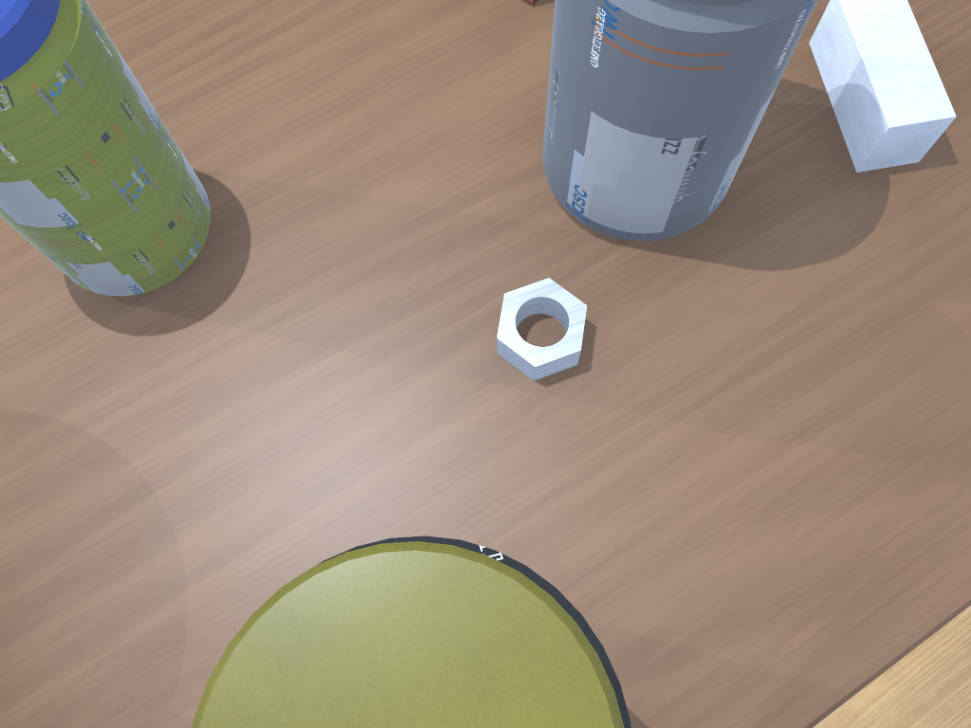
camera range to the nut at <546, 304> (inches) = 13.4
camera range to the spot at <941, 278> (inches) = 13.8
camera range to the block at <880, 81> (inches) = 13.5
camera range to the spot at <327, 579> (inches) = 6.7
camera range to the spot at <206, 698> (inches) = 6.4
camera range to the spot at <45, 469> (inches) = 13.1
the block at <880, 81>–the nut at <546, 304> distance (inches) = 6.3
